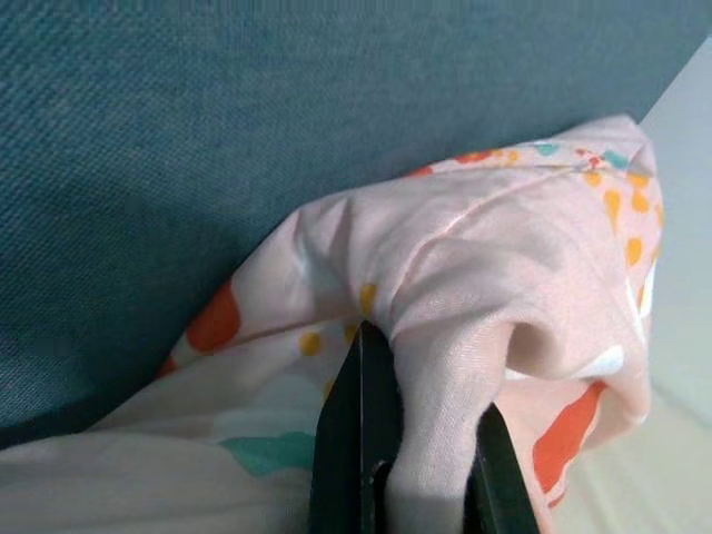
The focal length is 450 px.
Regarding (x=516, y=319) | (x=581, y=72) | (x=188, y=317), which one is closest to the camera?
(x=516, y=319)

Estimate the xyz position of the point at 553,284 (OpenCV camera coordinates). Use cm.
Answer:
(4.0, 0.5, 9.2)

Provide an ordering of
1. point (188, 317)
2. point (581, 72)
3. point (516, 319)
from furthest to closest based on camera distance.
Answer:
point (581, 72)
point (188, 317)
point (516, 319)

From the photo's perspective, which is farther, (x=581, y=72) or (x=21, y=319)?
(x=581, y=72)

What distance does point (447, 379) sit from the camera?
6.7 centimetres

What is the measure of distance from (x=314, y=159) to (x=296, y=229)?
0.022m

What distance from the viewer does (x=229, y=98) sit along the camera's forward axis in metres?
0.103

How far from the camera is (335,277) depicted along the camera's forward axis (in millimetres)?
117

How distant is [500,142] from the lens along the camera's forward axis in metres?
0.217

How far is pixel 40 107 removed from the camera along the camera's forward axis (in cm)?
7.8

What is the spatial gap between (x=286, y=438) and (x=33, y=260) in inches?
2.61

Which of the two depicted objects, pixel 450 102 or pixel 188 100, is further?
pixel 450 102

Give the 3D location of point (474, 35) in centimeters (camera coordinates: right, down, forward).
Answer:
(3.9, -7.6, 15.0)

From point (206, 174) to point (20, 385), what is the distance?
0.074 metres

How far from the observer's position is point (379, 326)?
3.40 inches

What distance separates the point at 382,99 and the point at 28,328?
113mm

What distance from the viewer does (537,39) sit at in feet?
0.592

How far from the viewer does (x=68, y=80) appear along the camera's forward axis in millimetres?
78

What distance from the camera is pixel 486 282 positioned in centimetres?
7.8

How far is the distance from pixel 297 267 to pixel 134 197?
43 millimetres

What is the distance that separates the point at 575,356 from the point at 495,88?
128 mm

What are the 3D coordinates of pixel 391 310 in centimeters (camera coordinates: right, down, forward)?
(0.6, 0.9, 8.4)
